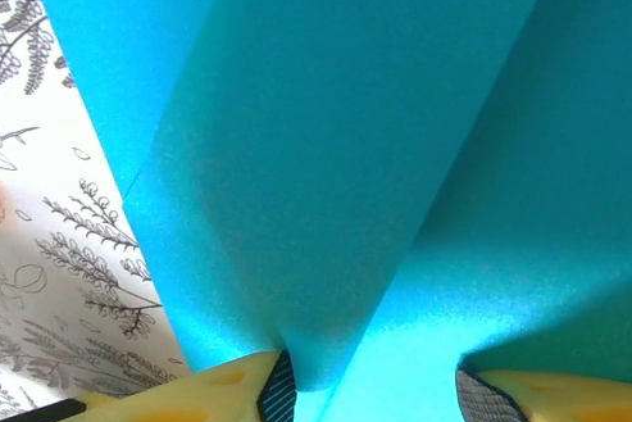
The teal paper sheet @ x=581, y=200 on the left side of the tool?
no
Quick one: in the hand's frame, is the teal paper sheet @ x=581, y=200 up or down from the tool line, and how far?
up 4.4 cm
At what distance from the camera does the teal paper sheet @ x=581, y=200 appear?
6.1 cm
